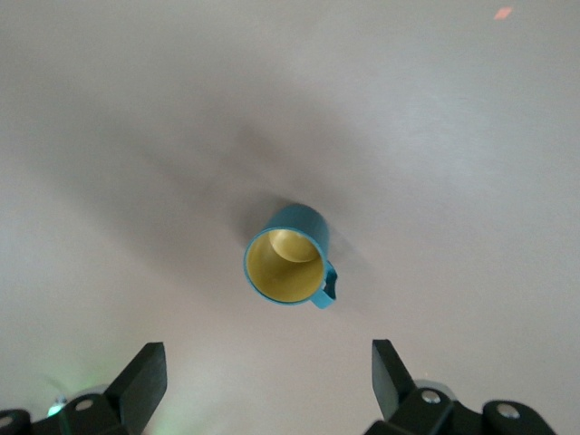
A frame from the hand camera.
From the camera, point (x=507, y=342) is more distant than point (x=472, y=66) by 7.4 cm.
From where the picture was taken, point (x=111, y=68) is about 40.0 cm away.
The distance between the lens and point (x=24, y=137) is 44.6 cm.
